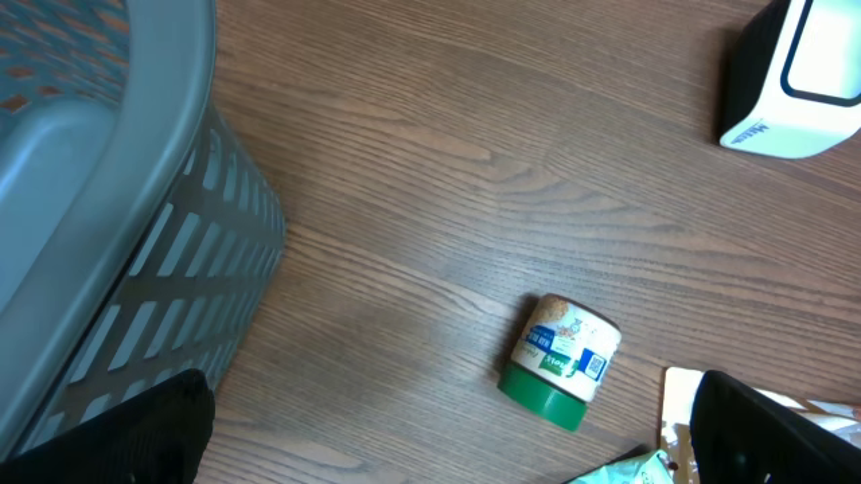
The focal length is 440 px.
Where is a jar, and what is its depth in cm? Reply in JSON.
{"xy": [554, 371], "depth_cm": 30.6}
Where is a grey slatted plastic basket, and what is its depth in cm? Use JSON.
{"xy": [129, 207], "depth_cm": 9.7}
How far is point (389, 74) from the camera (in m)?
0.39
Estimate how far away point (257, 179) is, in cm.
24.6
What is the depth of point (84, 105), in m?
0.34
